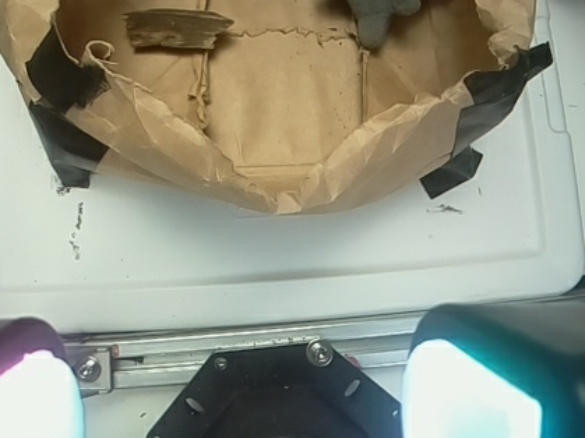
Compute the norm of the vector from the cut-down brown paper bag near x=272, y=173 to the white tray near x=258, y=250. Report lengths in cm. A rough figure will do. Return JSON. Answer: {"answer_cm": 5}
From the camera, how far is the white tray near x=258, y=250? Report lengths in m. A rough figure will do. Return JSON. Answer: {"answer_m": 0.29}
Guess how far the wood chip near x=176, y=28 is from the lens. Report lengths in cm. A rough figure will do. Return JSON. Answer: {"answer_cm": 28}
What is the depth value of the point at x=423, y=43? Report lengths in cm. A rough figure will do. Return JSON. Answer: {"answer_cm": 30}
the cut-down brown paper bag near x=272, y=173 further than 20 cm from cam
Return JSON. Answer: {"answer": true}
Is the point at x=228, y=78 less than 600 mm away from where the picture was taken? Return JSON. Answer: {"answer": true}
